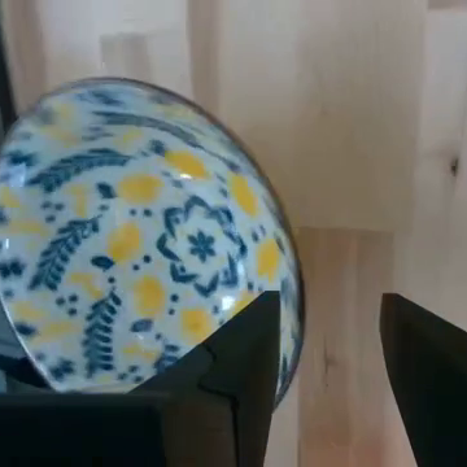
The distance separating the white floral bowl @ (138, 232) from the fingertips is 9.2 cm.
